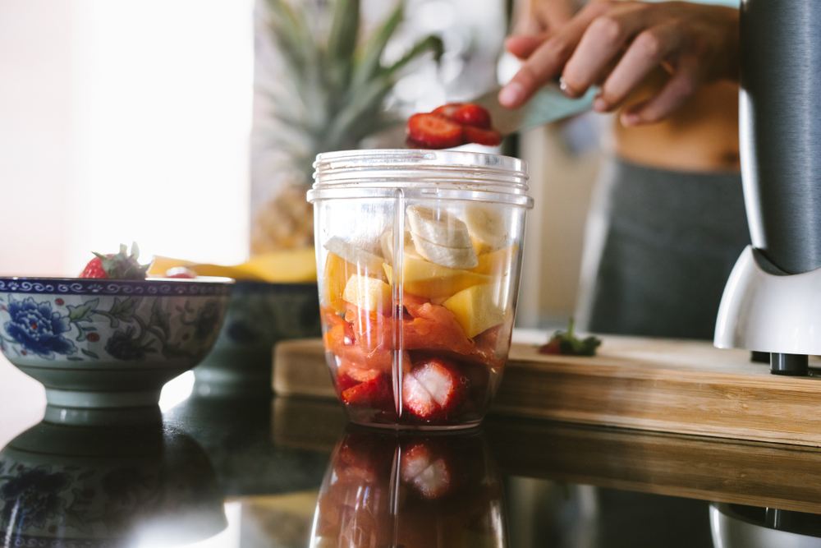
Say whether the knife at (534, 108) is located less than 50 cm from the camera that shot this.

No.

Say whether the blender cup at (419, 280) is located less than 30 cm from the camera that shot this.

No.

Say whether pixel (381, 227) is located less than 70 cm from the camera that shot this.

Yes.

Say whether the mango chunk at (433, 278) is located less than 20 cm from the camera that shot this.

No.

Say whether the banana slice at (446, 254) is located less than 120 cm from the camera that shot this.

Yes.

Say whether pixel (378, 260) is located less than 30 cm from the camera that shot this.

No.

